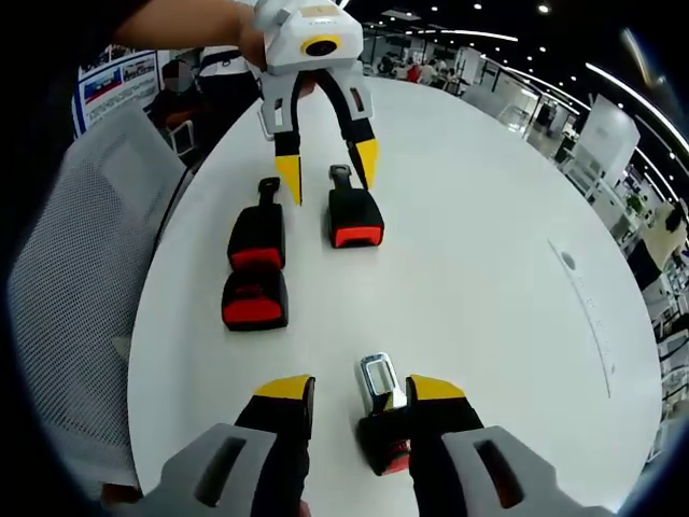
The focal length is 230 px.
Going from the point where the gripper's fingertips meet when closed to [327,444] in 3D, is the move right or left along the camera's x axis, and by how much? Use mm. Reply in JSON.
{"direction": "left", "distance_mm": 21}

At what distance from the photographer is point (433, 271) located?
0.23m

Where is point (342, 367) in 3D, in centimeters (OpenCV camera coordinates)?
(-0.7, 7.9, 16.6)

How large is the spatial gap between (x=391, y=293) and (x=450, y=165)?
0.31m

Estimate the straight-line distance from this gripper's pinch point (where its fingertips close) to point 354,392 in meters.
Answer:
0.05

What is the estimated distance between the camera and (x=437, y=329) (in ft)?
0.63

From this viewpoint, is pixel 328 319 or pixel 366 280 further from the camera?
pixel 366 280

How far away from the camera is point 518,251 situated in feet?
0.87

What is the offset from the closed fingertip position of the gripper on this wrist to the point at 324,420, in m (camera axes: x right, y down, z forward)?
(-0.024, 0.052, 0.015)

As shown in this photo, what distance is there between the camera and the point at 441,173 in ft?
1.15

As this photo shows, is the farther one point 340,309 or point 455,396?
point 340,309

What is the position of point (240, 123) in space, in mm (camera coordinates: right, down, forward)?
(-280, -361, 445)

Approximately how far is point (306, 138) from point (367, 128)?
251 mm

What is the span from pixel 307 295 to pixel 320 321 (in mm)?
27

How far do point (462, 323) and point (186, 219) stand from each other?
0.35m

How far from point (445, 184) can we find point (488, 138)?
480mm

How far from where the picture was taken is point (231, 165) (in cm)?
31.8

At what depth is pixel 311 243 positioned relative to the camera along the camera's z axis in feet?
0.76

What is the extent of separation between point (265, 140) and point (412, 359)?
43.8 centimetres

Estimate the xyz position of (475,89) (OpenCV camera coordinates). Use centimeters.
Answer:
(88.7, -126.4, 108.8)

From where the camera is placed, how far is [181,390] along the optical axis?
0.435ft

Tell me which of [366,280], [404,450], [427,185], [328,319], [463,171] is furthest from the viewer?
[463,171]

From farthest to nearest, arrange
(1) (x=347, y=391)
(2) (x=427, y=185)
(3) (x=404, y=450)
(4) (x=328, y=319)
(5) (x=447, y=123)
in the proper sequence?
(5) (x=447, y=123) > (2) (x=427, y=185) > (4) (x=328, y=319) > (1) (x=347, y=391) > (3) (x=404, y=450)

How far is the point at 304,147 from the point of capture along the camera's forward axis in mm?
361

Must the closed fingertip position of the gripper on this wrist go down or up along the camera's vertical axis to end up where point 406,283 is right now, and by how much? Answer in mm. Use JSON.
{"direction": "up", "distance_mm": 45}

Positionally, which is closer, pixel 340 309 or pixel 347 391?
pixel 347 391

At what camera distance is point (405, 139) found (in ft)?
1.39
